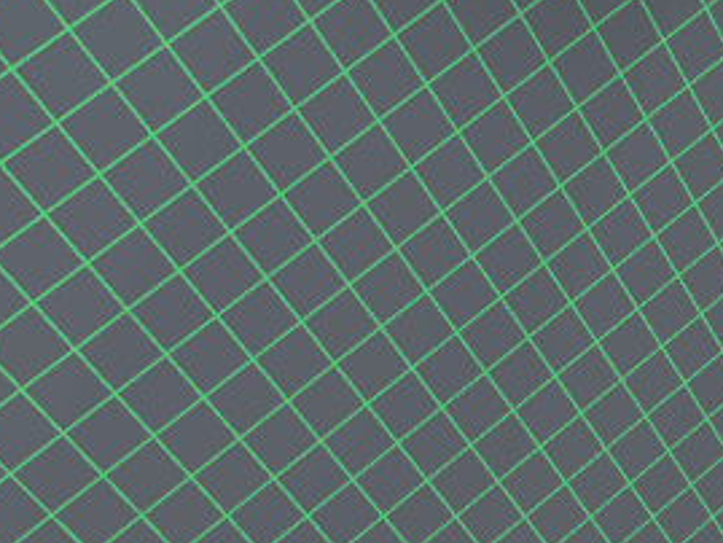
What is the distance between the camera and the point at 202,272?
236 mm

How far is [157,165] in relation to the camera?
228 mm

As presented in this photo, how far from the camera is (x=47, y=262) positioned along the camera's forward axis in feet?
0.75

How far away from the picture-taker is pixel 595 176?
0.25 metres

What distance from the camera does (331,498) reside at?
0.848ft
